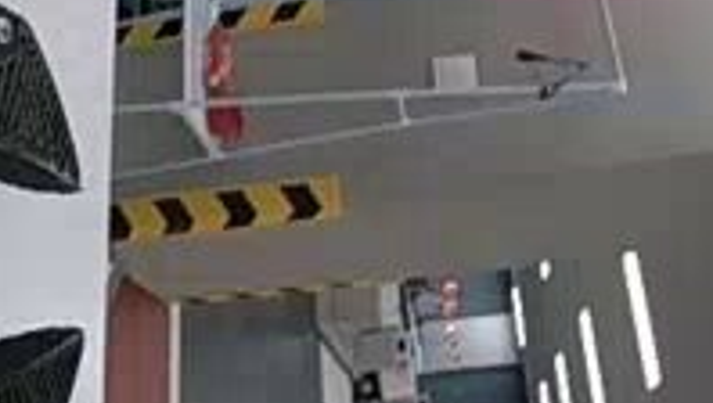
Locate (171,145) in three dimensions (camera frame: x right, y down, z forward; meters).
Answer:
(-0.550, -0.163, 2.329)

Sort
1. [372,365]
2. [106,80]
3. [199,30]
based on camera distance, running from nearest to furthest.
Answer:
[106,80], [199,30], [372,365]

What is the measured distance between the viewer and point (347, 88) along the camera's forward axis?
236.5 centimetres

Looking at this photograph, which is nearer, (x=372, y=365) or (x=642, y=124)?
(x=642, y=124)

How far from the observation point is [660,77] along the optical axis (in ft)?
7.291

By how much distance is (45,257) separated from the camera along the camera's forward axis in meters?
0.495

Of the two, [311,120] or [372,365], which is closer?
[311,120]

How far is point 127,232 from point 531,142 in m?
1.204

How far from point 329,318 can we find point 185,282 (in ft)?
14.357

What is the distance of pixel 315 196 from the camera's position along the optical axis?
2252 mm

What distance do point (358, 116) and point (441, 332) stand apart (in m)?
13.037

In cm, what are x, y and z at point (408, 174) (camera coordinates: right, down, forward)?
(14.6, -7.4, 222.9)

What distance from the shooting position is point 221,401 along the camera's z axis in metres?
3.748

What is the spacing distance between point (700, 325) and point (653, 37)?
3.343 meters

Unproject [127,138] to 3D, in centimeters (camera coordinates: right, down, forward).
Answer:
(-68.8, -18.7, 236.1)

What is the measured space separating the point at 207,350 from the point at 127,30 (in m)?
1.654

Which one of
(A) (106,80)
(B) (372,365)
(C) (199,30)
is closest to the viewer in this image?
(A) (106,80)

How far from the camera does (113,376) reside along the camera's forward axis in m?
2.585

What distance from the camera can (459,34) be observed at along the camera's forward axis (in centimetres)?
238.2

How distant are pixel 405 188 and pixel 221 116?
54.8 centimetres

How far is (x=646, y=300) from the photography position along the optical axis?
629.6cm

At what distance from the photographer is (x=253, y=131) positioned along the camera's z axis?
7.532ft

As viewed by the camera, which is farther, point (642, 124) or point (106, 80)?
point (642, 124)
